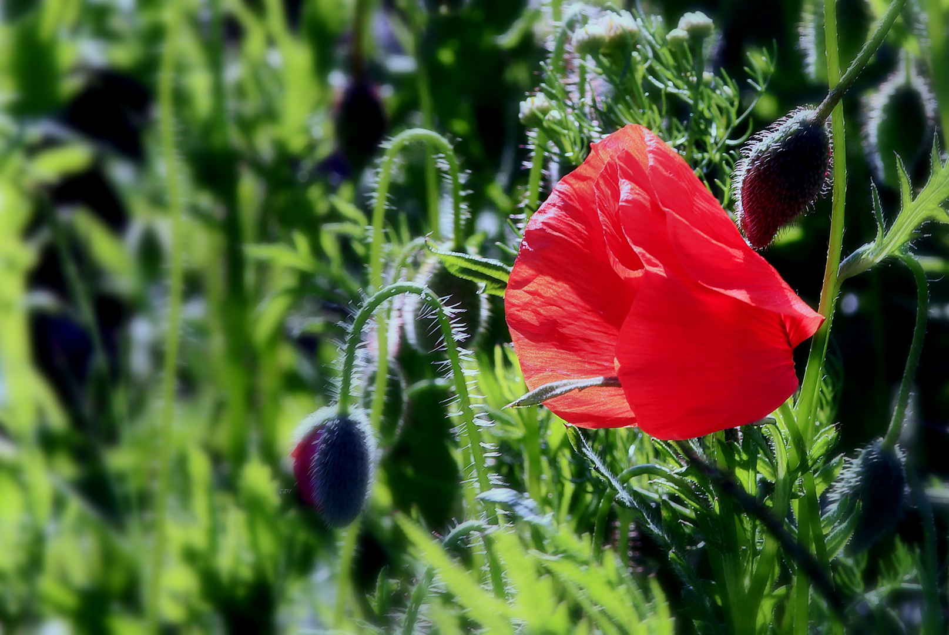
Q: Kindly provide the distance between the backlit red petal at column 576, row 290 and the red poppy flower at column 650, row 299.
A: 2.2cm
Q: what depth is the red poppy flower at
A: 19.3cm
Q: Estimate the camera's range to the backlit red petal at column 576, row 290.
A: 21.3cm
